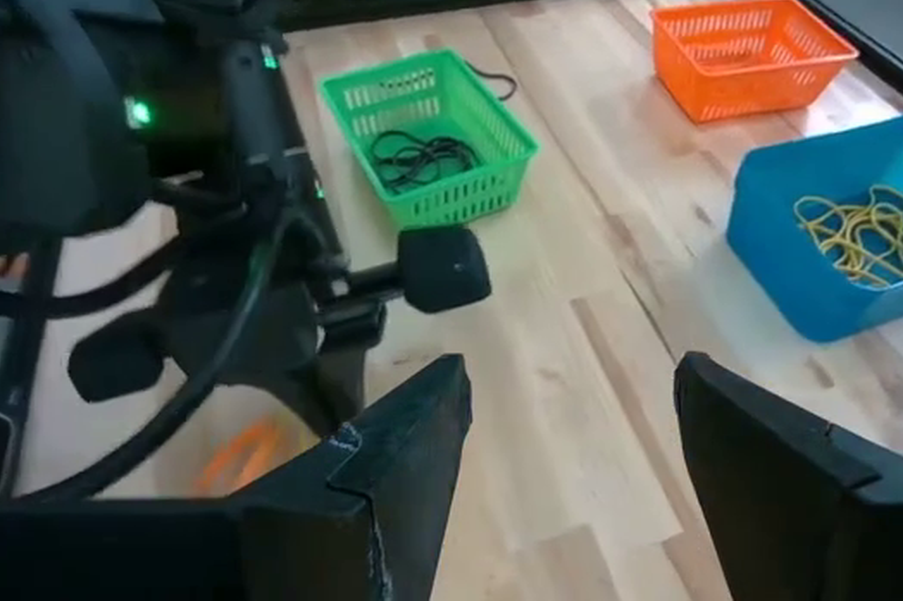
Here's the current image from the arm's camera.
1. which direction should the gripper slide sideways so it gets closer to the green basket @ (x=421, y=95)?
left
2. Would going 20 centimetres forward leave the gripper's fingertips short of the green basket @ (x=421, y=95)? Reply YES or NO.
YES
3. Should the gripper move down or up in the image if it needs to close in on the green basket @ (x=421, y=95)?
up
